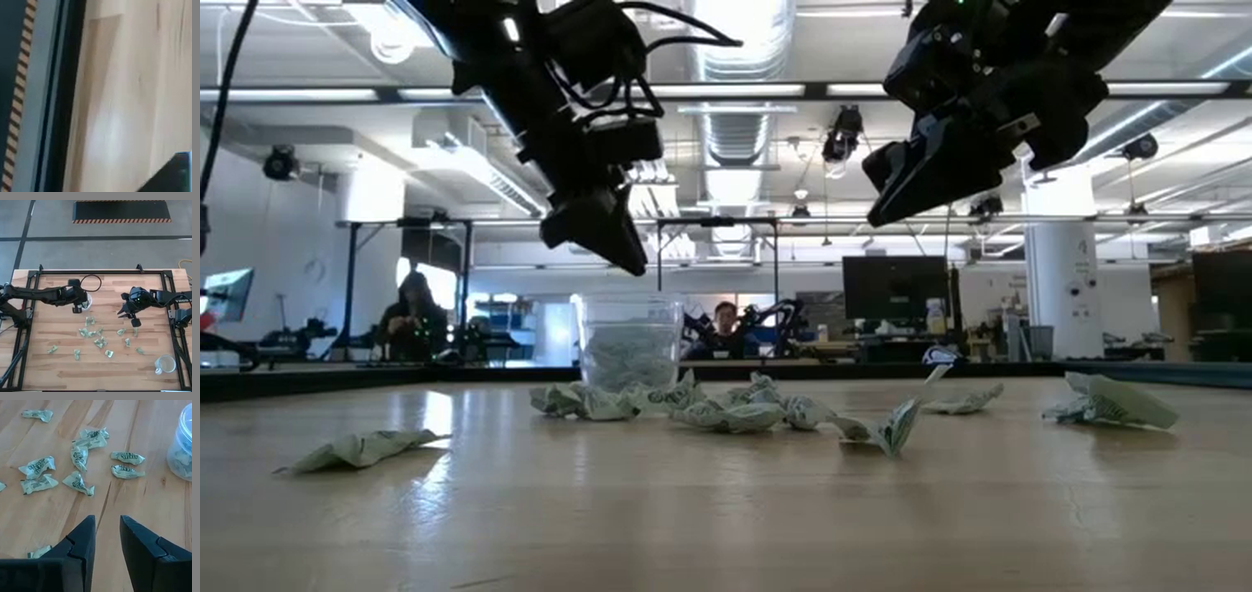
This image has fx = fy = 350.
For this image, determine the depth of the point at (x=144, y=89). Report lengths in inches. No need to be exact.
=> 11
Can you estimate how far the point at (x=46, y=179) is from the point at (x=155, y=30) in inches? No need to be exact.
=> 6
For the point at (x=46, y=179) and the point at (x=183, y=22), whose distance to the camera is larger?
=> point at (x=46, y=179)
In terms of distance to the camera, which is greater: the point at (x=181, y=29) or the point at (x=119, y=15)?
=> point at (x=119, y=15)
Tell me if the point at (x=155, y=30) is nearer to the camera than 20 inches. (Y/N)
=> Y
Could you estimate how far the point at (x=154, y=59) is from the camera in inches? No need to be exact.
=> 11
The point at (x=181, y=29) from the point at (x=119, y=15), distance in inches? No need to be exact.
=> 3
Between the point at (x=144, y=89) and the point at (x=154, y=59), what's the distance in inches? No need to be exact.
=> 1
